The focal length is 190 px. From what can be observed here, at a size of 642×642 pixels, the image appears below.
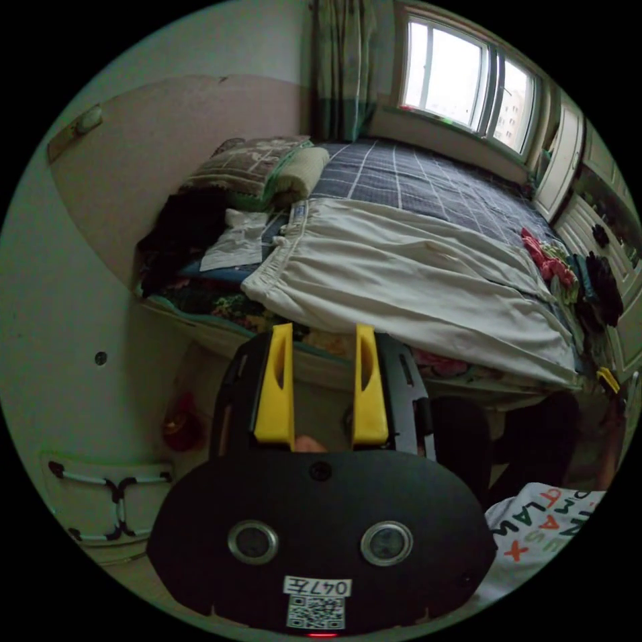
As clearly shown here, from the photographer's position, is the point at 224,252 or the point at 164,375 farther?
the point at 164,375

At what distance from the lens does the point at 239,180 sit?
44.7 cm

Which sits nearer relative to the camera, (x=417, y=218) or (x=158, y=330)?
(x=417, y=218)

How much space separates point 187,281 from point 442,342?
587 mm

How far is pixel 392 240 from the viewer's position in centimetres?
43.9

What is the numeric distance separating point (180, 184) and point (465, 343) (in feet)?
3.063

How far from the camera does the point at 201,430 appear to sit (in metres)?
0.690

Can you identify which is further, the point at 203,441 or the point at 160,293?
the point at 203,441

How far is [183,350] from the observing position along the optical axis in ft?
2.466

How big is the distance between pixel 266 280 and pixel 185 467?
0.999 meters

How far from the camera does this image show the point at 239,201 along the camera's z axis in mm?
480

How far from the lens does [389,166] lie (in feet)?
2.878

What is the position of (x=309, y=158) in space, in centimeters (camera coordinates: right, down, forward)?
(-4.3, -60.9, 56.0)

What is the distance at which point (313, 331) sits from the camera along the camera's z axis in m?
0.357

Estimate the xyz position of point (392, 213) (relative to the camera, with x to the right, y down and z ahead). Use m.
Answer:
(0.222, -0.336, 0.515)

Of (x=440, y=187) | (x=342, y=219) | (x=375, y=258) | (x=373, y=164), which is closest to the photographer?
(x=375, y=258)

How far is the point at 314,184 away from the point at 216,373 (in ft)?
3.077

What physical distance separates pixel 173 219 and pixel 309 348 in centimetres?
54.8

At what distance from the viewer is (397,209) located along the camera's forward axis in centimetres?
52.4

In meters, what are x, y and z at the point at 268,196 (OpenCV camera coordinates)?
(-0.161, -0.386, 0.503)

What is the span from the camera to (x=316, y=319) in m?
0.335

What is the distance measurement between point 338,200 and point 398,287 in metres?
0.370

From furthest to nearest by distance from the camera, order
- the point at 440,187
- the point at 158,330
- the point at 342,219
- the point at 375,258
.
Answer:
the point at 440,187
the point at 158,330
the point at 342,219
the point at 375,258
